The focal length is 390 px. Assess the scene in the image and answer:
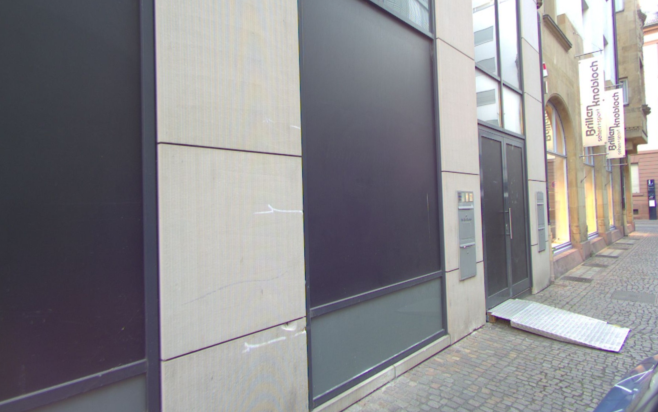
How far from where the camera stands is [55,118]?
5.07ft

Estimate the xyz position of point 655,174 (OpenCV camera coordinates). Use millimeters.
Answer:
(23473, -2206, 28758)

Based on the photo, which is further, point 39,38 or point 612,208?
point 612,208

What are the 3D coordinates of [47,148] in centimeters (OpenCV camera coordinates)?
(-115, -23, 155)

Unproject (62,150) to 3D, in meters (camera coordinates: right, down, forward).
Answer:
(-1.10, -0.22, 1.57)

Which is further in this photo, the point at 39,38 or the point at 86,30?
the point at 86,30

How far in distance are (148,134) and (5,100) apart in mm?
547

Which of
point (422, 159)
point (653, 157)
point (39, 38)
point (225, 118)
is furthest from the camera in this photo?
point (653, 157)

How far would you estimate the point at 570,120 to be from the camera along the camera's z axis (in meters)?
9.61

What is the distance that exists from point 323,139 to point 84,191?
1.57 metres

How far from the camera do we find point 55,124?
1570 mm

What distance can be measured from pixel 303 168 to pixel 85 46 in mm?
1354

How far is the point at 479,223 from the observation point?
4692mm

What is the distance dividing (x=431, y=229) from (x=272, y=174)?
202 cm

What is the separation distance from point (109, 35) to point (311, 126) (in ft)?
4.33

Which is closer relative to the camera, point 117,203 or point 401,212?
point 117,203

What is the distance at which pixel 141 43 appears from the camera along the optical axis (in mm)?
1815

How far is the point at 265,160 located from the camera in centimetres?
234

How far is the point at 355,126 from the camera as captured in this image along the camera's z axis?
9.87 ft

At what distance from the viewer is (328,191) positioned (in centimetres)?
277

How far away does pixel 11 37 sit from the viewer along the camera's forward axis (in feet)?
4.71

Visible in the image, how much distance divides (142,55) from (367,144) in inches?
71.8

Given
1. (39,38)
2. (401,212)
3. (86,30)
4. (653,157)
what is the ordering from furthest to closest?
(653,157), (401,212), (86,30), (39,38)
